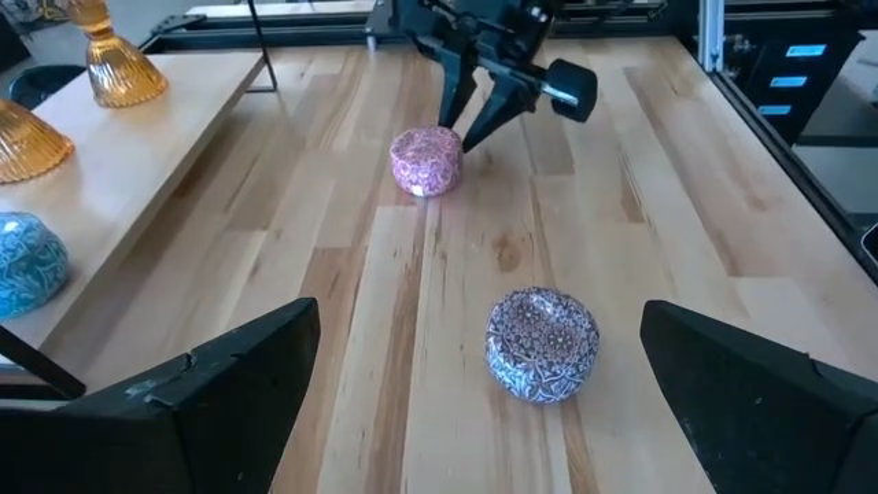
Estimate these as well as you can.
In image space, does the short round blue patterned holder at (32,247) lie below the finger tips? No.
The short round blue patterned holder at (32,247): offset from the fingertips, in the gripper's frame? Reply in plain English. In the end effector's own frame, reaching the short round blue patterned holder at (32,247) takes a move of 24.5 cm to the left, 2.8 cm down and 14.0 cm forward.
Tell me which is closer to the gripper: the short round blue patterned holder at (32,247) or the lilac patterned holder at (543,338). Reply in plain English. Between the short round blue patterned holder at (32,247) and the lilac patterned holder at (543,338), the end effector is closest to the lilac patterned holder.
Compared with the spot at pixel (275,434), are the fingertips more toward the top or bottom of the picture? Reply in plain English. The fingertips are nearer the top of the picture than the spot at pixel (275,434).
